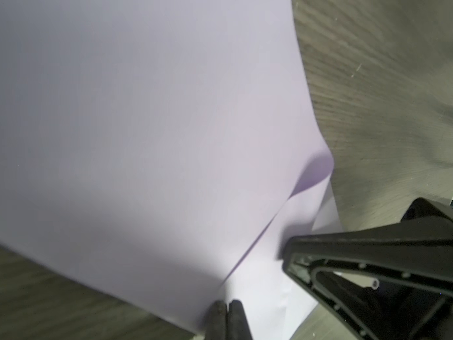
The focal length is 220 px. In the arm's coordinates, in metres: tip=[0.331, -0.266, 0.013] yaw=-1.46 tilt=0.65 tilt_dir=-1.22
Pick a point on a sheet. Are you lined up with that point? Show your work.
Sheet: at (106, 136)
Where the gripper would land if it went straight down: (216, 310)
Offset right in the image ≈ -0.033 m
Offset up in the image ≈ 0.072 m
Image right, in the arm's axes = (cos(yaw), sin(yaw)) = (cos(-1.46), sin(-1.46)) = (0.111, -0.994)
Image up, in the arm's axes = (-sin(yaw), cos(yaw)) = (0.994, 0.111)
Move = offset right × image right + offset up × image up = -0.033 × (0.111, -0.994) + 0.072 × (0.994, 0.111) = (0.068, 0.041) m
Goal = tip + move = (0.331, -0.266) + (0.068, 0.041) = (0.399, -0.225) m
Length of the move = √(0.068² + 0.041²) = 0.079 m
Lined up (within 0.02 m)? 0.079 ≥ 0.02, so no
